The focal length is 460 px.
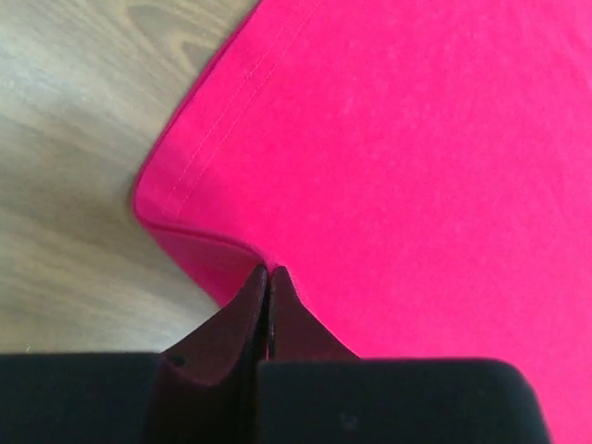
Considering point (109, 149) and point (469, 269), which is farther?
point (469, 269)

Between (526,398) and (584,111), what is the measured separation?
1.167 ft

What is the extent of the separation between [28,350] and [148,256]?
0.058 meters

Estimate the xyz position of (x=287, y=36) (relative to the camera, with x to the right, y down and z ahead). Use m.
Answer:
(-0.004, -0.085, 0.206)

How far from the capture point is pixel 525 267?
0.316 meters

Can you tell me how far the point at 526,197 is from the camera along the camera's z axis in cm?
30.4

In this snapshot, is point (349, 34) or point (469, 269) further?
point (469, 269)

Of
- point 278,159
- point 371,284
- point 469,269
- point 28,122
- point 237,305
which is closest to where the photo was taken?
point 237,305

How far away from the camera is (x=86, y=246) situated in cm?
18.0

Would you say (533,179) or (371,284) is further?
(533,179)

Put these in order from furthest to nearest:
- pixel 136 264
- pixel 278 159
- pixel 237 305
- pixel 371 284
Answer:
pixel 371 284 → pixel 278 159 → pixel 136 264 → pixel 237 305

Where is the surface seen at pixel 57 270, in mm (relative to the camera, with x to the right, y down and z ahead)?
(-93, 19, 176)

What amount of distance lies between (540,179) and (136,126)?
0.860ft

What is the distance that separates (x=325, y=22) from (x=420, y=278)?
0.495ft

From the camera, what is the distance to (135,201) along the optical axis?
0.609 feet

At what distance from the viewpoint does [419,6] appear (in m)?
0.238

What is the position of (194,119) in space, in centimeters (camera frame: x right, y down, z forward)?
(-4.3, -4.4, 19.2)

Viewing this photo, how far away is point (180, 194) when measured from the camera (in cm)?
19.3

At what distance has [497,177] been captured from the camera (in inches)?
11.31

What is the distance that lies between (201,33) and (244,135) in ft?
0.151

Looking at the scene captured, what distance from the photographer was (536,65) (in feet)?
0.947

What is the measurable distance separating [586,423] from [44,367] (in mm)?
479

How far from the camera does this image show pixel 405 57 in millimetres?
239
